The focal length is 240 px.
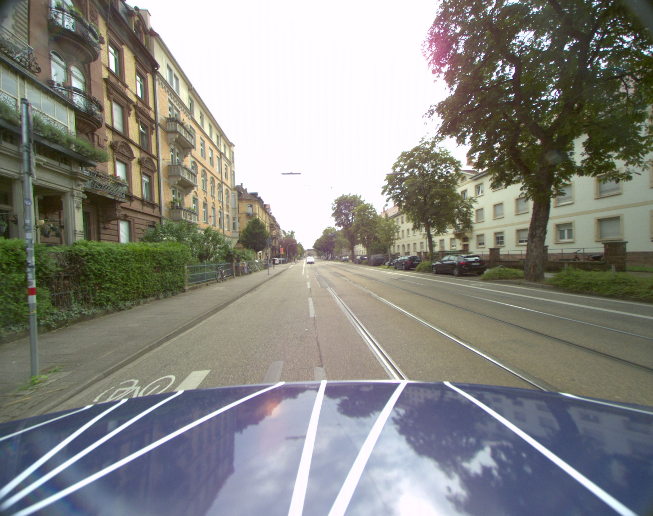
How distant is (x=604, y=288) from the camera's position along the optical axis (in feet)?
25.7

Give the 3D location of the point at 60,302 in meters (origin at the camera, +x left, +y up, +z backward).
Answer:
(6.14, -1.03, -5.43)

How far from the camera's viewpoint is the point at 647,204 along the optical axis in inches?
569

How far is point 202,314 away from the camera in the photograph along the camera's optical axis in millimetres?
7183

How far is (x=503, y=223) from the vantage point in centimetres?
2495

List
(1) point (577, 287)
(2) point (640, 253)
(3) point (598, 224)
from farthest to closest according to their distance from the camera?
1. (3) point (598, 224)
2. (2) point (640, 253)
3. (1) point (577, 287)

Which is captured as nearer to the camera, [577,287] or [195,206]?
[577,287]

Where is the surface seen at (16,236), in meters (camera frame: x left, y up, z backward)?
(10.58, 0.73, -8.05)

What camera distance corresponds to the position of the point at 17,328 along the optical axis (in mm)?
4515

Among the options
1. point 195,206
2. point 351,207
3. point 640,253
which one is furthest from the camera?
point 351,207

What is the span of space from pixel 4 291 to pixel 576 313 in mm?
12279

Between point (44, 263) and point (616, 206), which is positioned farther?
point (616, 206)

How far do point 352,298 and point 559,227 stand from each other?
69.7 feet

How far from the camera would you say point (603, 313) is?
6.08 metres

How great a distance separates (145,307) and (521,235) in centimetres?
2933

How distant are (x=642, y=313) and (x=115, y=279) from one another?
1401cm

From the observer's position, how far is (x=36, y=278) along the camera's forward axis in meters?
4.82

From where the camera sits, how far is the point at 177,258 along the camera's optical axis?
986cm

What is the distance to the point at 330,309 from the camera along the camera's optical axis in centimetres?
736

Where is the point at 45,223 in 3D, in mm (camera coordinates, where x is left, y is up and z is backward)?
(12513, 1517, -10541)

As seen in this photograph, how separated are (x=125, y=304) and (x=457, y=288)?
12.5m

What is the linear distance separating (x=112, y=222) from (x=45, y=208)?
3195 mm

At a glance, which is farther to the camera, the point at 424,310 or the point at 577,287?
the point at 577,287
